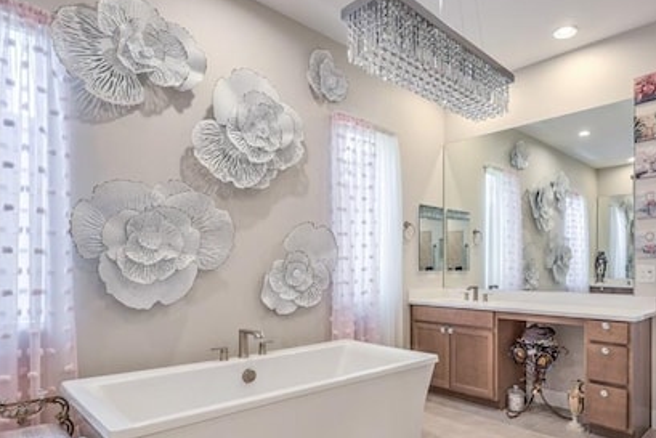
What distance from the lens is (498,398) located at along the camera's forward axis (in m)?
3.26

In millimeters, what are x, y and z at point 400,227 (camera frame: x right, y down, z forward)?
(668, 82, 3873)

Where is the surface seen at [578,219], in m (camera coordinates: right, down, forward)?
(2.17, 0.00, 3.53)

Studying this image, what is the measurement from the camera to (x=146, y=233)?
259 centimetres

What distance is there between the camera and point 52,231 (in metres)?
2.36

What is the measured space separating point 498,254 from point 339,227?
1655 millimetres

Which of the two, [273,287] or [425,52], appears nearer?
[425,52]

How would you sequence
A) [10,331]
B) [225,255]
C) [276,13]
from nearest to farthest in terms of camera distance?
[10,331]
[225,255]
[276,13]

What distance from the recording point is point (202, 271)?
9.33 feet

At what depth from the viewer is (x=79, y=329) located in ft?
7.96

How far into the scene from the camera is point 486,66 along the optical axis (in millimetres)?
2528

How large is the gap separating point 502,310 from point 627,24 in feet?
7.64

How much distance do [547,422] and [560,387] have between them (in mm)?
478

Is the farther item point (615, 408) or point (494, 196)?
point (494, 196)

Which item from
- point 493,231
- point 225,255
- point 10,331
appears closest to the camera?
point 10,331

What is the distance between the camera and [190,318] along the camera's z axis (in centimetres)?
278

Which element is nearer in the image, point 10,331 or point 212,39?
point 10,331

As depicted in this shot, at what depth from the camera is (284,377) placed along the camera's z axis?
2.85 m

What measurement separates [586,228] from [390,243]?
1.68 meters

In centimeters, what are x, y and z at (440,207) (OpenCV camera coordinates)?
(116, -10, 434)

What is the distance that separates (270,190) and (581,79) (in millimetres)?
2668

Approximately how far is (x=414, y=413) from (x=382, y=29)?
6.81ft

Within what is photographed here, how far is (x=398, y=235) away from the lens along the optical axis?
3855 mm
